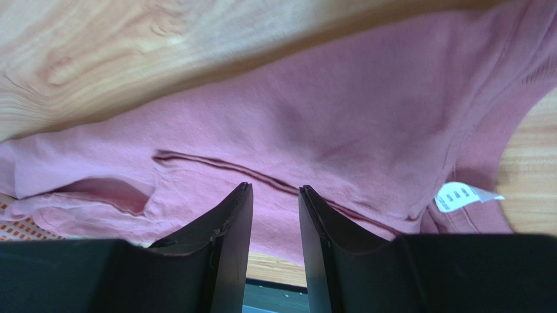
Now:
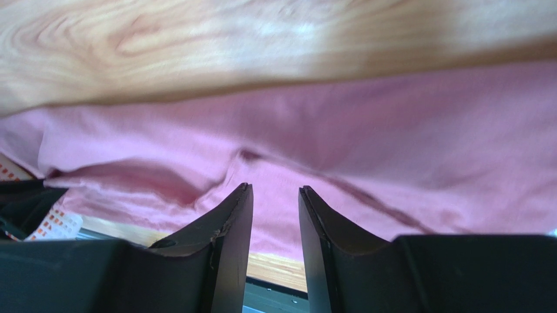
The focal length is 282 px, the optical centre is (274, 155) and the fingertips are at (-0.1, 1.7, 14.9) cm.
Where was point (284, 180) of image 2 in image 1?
[207, 177]
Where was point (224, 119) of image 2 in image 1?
[135, 129]
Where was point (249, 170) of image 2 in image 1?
[169, 171]
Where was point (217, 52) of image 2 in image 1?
[122, 72]
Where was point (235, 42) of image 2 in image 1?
[130, 61]
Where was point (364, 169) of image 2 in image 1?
[269, 158]
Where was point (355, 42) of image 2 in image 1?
[219, 45]
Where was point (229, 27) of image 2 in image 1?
[120, 50]
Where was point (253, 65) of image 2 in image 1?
[153, 79]
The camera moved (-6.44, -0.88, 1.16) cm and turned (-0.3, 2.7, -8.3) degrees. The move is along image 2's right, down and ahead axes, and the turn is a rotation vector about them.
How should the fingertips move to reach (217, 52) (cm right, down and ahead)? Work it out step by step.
Match in image 1: (122, 72)
Lens distortion: small
With the camera's turn undone = (122, 72) rotated by (0.3, -2.7, 8.3) degrees = (118, 46)
Parallax in x = 118 − 217 = -99 px
Pixels from centre = 118 − 274 = -156 px
Depth = (focal length × move right − pixels from centre × move ahead) ÷ parallax = (282 × (-6.44) − (-156) × 1.16) ÷ (-99) = (-1816.08 − (-180.96)) ÷ (-99) = -1635.12 ÷ (-99) = 16.5 cm
Right of the camera = (x − centre x) × depth ÷ focal length = (217 − 274) × 16.5 ÷ 282 = -3.3 cm
Down from the camera = (y − centre y) × depth ÷ focal length = (52 − 155) × 16.5 ÷ 282 = -6.0 cm
From the fingertips = (right, down, depth) − fingertips = (-3.3, -6.0, 16.5) − (-0.1, 1.7, 14.9) = (-3.2, -7.7, 1.6) cm
Between the fingers? no
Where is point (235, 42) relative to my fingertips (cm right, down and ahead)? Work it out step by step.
Match in image 1: (130, 61)
Lens distortion: small
With the camera's turn undone = (130, 61) rotated by (0.3, -2.7, 8.3) degrees = (128, 36)
Parallax in x = 128 − 235 = -107 px
Pixels from centre = 128 − 274 = -146 px
Depth = (focal length × move right − pixels from centre × move ahead) ÷ parallax = (282 × (-6.44) − (-146) × 1.16) ÷ (-107) = (-1816.08 − (-169.36)) ÷ (-107) = -1646.72 ÷ (-107) = 15.4 cm
Right of the camera = (x − centre x) × depth ÷ focal length = (235 − 274) × 15.4 ÷ 282 = -2.1 cm
Down from the camera = (y − centre y) × depth ÷ focal length = (42 − 155) × 15.4 ÷ 282 = -6.2 cm
From the fingertips = (right, down, depth) − fingertips = (-2.1, -6.2, 15.4) − (-0.1, 1.7, 14.9) = (-2.0, -7.9, 0.5) cm
Between the fingers? no
